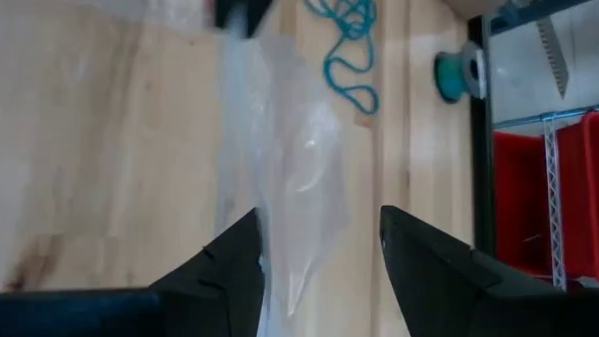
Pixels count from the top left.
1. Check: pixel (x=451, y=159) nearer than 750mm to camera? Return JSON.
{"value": true}
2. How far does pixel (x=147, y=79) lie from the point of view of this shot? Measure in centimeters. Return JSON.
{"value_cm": 19.0}
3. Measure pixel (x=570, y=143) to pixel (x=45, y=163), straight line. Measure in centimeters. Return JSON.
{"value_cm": 156.1}
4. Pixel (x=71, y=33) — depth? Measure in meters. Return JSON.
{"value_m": 0.168}
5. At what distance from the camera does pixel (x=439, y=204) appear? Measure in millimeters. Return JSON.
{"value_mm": 379}
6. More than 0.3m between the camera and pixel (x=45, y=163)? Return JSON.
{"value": false}
